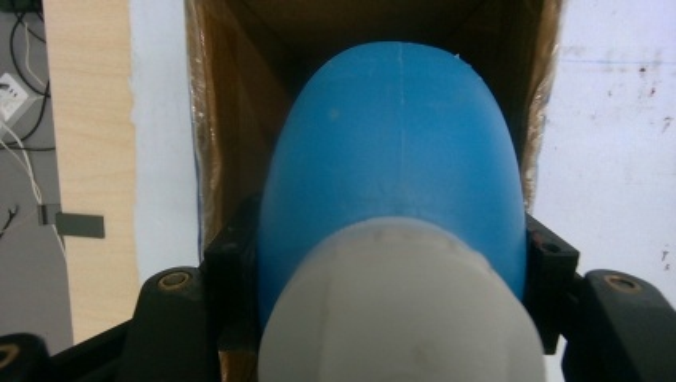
the blue bottle seen at 399,150 camera distance ... 6.8 cm
the white cap seen at 399,317 depth ... 4.8 cm
farthest of the spot at 549,292 and the spot at 32,172 ... the spot at 32,172
range the blue bottle seen at 399,150 to the white cap seen at 399,317 ... 3.3 cm
depth at the spot at 259,34 ... 14.3 cm
proximity winner the spot at 201,59 vs the spot at 113,101 ... the spot at 201,59
